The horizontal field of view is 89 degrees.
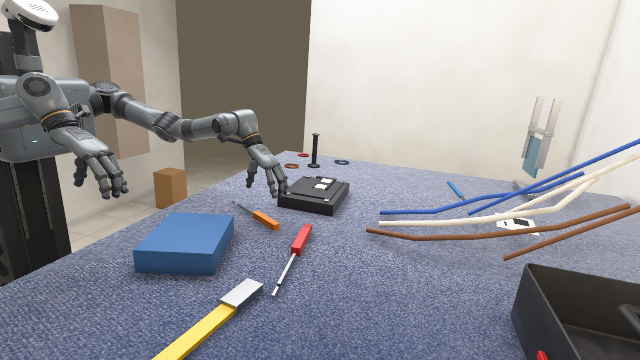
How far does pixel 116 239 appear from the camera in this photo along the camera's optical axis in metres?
0.895

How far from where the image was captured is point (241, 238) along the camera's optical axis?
0.950 meters

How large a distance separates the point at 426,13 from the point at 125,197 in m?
2.815

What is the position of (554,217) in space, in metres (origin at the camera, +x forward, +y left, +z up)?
(1.293, -0.929, -0.149)

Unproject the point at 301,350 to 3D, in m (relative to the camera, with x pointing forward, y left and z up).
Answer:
(0.578, 0.033, -0.302)

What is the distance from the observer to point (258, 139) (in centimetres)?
99.9

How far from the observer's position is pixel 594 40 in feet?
6.575

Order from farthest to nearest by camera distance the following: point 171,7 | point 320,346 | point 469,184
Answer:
1. point 171,7
2. point 469,184
3. point 320,346

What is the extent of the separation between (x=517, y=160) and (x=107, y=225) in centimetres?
302.0

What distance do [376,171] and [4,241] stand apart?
61.16 inches

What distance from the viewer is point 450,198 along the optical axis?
142.4 cm

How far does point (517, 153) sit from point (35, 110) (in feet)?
8.379

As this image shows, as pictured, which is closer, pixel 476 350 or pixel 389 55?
pixel 476 350

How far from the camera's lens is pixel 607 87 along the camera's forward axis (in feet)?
6.305

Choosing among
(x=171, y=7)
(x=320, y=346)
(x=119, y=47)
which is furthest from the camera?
(x=171, y=7)

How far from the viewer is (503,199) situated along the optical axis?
1.093 meters

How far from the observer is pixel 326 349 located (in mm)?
584

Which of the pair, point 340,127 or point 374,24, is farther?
point 340,127

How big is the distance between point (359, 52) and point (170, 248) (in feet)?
6.862

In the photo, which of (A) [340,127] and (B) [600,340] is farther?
(A) [340,127]

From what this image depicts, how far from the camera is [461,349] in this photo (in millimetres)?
606

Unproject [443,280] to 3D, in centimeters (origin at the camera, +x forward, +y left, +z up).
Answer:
(81.8, -30.9, -25.2)

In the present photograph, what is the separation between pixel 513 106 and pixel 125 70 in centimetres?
268.4
